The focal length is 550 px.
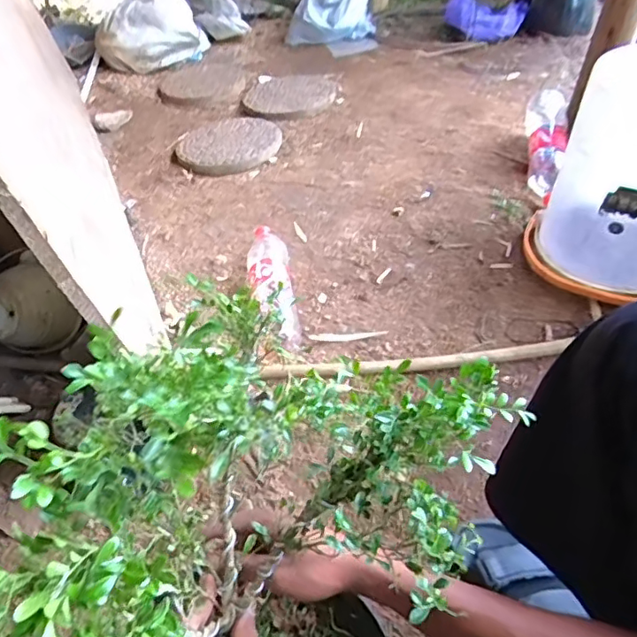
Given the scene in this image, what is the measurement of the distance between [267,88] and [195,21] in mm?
602

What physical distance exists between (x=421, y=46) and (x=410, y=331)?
1.51m

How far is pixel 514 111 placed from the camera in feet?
5.29

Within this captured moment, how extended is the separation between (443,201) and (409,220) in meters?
0.10

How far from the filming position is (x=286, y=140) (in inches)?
61.71

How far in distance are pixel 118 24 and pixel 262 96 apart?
0.75 metres

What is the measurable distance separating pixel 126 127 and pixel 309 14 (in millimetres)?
946

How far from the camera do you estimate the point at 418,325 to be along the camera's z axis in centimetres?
105.2

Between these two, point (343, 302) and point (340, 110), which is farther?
point (340, 110)

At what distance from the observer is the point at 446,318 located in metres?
1.05

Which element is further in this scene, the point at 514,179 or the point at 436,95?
the point at 436,95

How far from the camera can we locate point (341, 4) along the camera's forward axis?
2.16 metres

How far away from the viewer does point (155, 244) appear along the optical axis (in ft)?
4.23

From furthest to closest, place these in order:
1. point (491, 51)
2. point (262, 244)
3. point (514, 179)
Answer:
point (491, 51) > point (514, 179) > point (262, 244)

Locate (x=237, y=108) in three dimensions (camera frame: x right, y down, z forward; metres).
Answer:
(-0.269, -0.697, 1.812)

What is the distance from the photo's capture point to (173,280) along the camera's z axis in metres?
1.18

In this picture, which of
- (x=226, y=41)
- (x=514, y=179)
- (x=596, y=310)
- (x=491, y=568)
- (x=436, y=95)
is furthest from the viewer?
(x=226, y=41)

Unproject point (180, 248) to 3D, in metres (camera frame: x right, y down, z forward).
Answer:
(-0.319, -0.164, 1.267)

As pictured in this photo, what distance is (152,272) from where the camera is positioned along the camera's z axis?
3.948 feet

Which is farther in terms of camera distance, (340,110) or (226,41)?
(226,41)

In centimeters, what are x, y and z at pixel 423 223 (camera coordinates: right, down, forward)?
(23.2, -21.2, 123.6)

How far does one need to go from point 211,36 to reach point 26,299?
1.69 meters

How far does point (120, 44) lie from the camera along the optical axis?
2.07m
